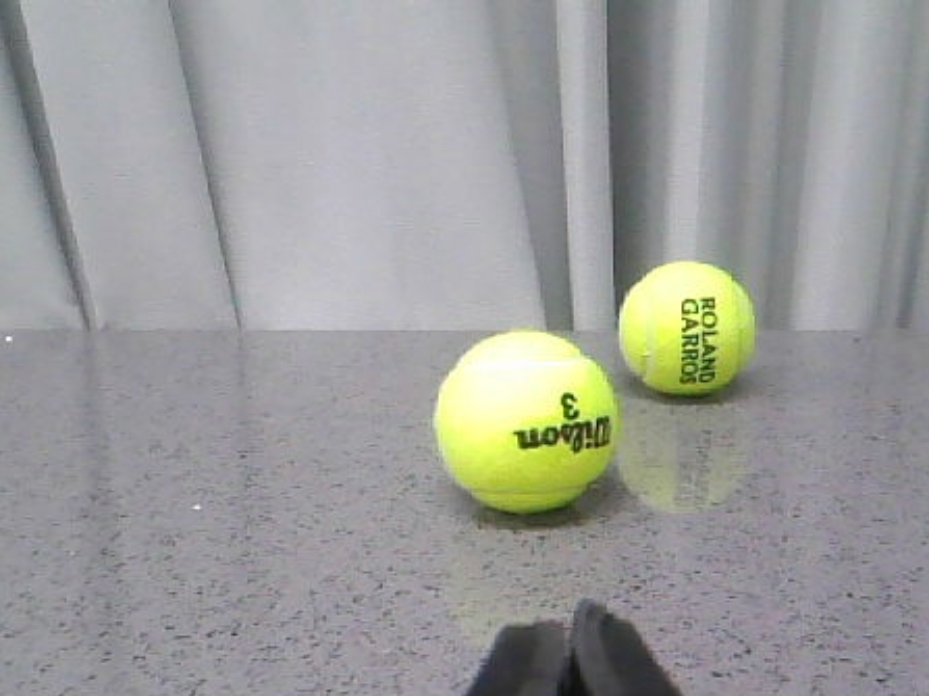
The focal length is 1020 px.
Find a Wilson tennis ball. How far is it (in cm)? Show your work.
Pixel: (524, 410)
Edge pixels: (461, 357), (589, 485)
Size in pixels = sqrt((589 - 461)**2 + (485 - 357)**2) = 181 px
True size ~ 6.6 cm
Distance = focal length * true size / size in pixels = 1020 * 6.6 / 181 = 37.2 cm
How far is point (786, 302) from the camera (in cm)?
66.0
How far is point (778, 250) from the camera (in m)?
0.653
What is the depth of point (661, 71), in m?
0.605
